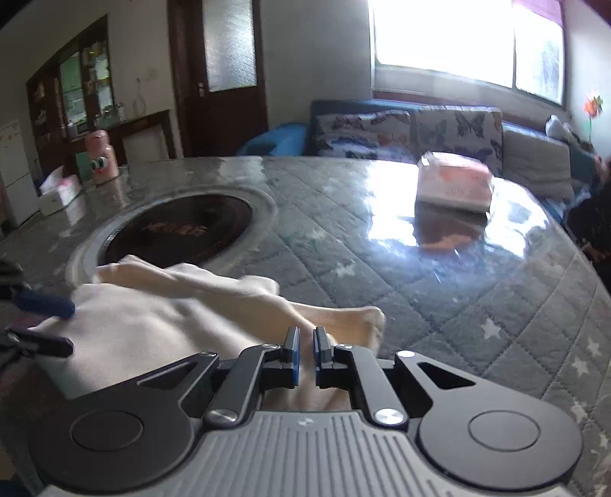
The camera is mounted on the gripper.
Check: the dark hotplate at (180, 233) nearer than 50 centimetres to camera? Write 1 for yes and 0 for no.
1
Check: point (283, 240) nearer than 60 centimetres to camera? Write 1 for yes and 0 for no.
1
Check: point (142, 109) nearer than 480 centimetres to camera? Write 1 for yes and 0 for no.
1
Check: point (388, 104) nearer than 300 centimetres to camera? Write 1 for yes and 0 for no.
1
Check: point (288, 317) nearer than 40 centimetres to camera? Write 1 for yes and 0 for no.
1
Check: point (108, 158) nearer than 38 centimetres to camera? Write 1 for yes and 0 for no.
0
